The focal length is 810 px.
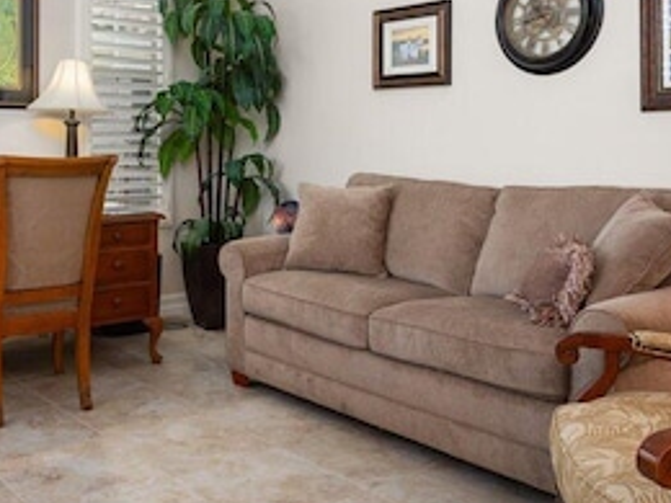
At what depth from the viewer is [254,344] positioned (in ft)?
12.2

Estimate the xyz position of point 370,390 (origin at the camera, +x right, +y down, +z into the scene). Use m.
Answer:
(0.12, 0.53, 3.22)

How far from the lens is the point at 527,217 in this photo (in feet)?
11.1

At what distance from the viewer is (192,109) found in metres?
4.63

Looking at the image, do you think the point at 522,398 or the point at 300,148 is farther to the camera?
the point at 300,148

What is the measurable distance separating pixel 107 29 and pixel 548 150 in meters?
2.64

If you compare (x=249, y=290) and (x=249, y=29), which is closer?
(x=249, y=290)

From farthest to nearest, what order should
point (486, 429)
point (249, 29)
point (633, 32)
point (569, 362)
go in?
point (249, 29) > point (633, 32) > point (486, 429) > point (569, 362)

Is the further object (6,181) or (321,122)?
(321,122)

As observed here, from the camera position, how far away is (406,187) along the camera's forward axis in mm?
3923

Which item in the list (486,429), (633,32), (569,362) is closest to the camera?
(569,362)

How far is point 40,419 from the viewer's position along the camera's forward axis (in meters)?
3.29

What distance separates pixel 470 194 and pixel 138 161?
223 cm

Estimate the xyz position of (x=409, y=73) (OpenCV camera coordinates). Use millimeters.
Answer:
(367, -926, 4188)

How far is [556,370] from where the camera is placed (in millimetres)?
2605

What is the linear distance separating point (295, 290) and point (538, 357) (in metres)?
1.19

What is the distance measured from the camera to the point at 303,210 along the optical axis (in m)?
3.93

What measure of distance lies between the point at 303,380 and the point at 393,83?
1669 millimetres

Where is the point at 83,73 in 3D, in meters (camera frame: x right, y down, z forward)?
(-1.35, -0.95, 4.15)

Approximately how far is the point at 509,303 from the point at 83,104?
2.40m

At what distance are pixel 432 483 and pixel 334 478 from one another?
0.33 metres

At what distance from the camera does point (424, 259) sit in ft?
12.0

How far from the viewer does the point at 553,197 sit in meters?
3.38
